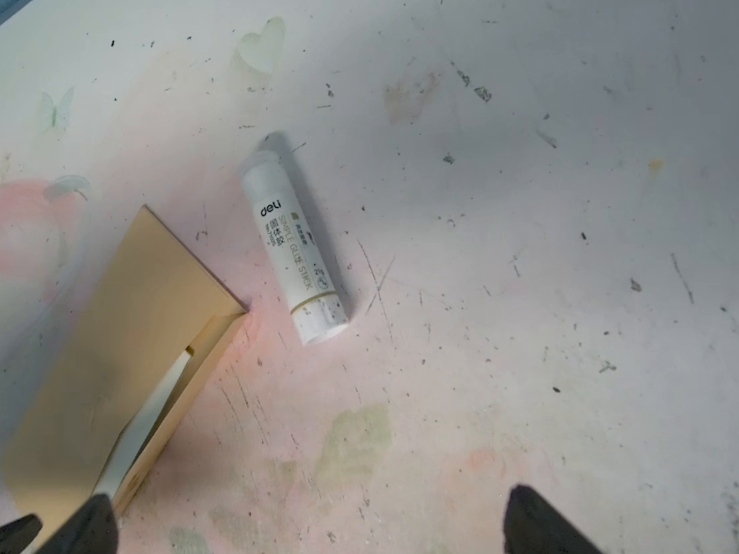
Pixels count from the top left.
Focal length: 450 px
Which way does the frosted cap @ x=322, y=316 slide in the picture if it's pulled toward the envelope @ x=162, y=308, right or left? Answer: Left.
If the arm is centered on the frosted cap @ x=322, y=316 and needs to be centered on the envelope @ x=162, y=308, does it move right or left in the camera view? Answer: Left.
